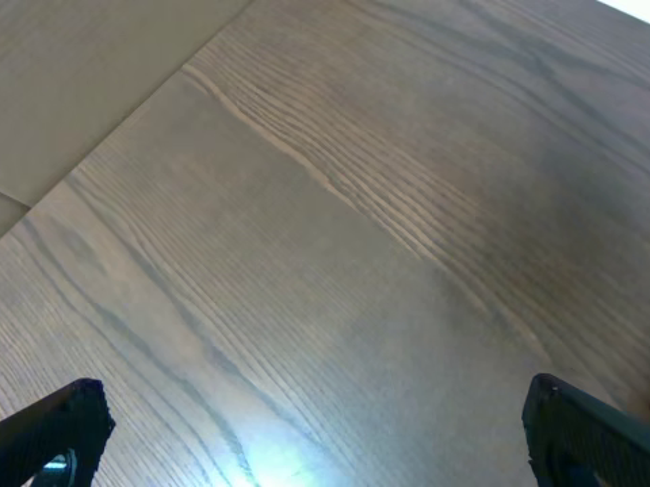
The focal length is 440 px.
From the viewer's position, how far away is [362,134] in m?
0.471

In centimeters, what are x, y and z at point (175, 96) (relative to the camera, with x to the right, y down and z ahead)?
(-18.1, -17.7, 52.2)

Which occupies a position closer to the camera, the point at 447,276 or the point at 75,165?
the point at 447,276

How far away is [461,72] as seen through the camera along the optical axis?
48.0cm

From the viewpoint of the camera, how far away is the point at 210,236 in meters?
0.456

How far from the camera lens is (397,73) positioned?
491mm

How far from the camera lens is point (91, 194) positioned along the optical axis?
49.4cm

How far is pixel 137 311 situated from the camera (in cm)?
44.0

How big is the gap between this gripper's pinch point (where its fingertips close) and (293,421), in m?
0.318

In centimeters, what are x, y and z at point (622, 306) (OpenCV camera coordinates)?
(25.3, 5.4, 38.4)

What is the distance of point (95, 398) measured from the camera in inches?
3.67

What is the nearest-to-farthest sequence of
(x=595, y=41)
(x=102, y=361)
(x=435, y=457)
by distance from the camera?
(x=435, y=457)
(x=102, y=361)
(x=595, y=41)

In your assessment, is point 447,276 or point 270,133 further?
point 270,133

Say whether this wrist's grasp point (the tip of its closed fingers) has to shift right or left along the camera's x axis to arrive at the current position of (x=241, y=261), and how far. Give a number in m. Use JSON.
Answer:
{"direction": "left", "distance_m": 0.079}

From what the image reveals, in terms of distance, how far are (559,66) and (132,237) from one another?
488 mm

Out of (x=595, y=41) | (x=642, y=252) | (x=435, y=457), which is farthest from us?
(x=595, y=41)

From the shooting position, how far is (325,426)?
38.2 centimetres

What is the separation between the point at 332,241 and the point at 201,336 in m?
0.158

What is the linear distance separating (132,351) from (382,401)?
0.811ft

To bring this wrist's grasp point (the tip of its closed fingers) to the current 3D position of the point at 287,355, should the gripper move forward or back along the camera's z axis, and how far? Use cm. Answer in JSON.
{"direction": "forward", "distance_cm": 31.1}

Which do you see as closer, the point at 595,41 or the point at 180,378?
the point at 180,378

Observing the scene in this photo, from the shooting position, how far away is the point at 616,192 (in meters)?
0.416

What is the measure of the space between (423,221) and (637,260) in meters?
0.186

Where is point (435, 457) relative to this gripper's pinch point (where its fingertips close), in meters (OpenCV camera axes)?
(0.096, 0.143, 0.269)

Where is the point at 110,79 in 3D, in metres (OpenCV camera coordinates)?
(-0.242, -0.186, 0.483)

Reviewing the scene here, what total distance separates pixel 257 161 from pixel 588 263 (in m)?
0.335

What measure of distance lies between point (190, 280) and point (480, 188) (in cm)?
30.2
